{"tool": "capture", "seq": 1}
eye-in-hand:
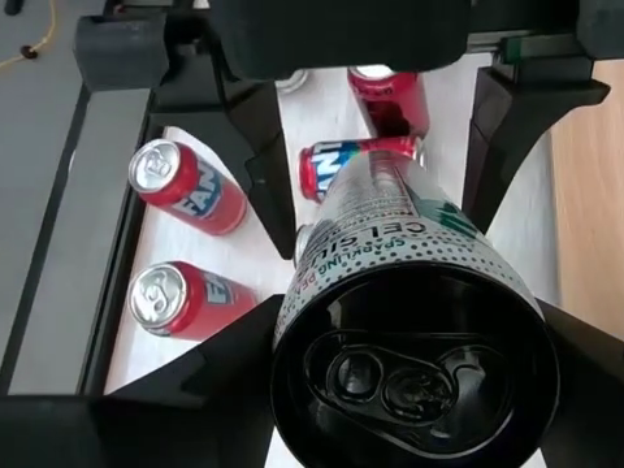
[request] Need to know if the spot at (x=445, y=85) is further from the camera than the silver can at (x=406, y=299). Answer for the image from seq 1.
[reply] Yep
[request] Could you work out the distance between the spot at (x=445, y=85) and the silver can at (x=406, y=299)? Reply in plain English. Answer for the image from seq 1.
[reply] The direct distance between the spot at (x=445, y=85) and the silver can at (x=406, y=299) works out to 0.444 m.
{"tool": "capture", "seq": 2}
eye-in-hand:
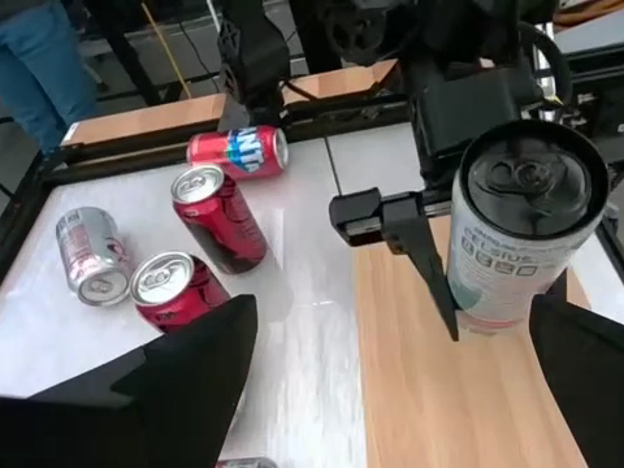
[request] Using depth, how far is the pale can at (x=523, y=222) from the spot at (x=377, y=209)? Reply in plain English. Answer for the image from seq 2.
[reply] Taking depth into account, the pale can at (x=523, y=222) and the spot at (x=377, y=209) are 0.121 m apart.
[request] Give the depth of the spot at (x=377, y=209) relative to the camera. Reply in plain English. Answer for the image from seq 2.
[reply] Seen from the camera, the spot at (x=377, y=209) lies at a depth of 0.263 m.
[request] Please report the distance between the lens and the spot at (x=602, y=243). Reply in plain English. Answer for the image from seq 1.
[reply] The spot at (x=602, y=243) sits 0.319 m from the camera.
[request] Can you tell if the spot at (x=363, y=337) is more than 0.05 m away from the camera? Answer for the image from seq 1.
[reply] Yep
